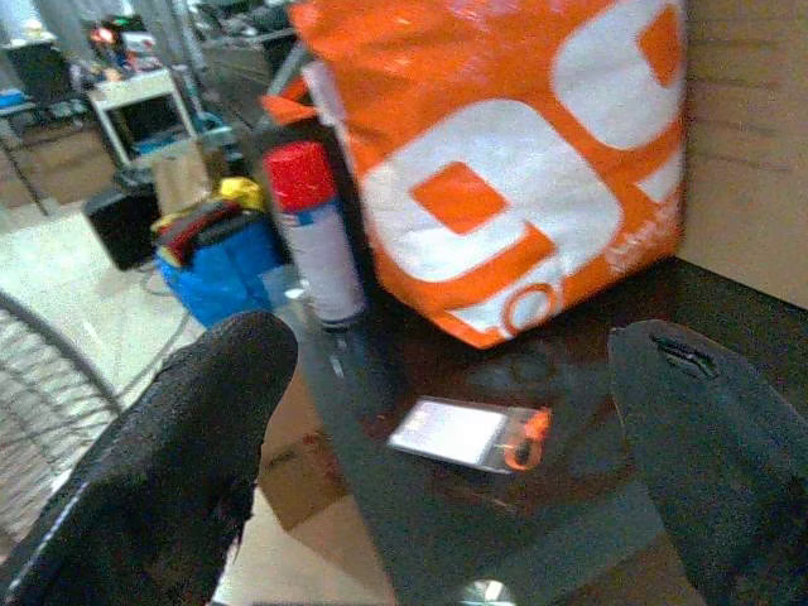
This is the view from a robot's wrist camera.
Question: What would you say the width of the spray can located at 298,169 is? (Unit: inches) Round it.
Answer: about 2 in

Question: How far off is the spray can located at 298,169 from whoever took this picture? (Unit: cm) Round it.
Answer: about 46 cm

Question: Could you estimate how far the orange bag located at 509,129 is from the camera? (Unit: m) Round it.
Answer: about 0.38 m

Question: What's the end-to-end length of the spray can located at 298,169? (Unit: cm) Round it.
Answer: about 19 cm

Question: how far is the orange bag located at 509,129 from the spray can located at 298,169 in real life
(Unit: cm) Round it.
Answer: about 19 cm

